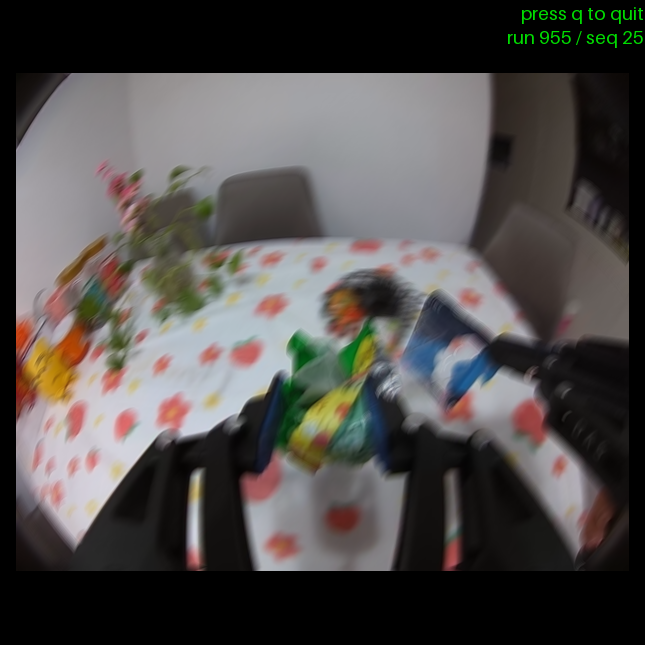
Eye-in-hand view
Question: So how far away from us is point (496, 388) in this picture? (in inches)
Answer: 10.3 inches

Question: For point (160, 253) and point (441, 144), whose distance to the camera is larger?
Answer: point (441, 144)

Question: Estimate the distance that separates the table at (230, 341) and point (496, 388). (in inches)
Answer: 16.0 inches

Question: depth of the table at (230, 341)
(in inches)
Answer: 13.6 inches

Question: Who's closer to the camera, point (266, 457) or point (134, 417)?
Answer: point (266, 457)

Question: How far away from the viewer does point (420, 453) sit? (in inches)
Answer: 2.4 inches

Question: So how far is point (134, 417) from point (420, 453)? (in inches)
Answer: 14.7 inches

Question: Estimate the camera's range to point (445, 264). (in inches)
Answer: 19.2 inches

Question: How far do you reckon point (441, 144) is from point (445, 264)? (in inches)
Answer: 28.0 inches

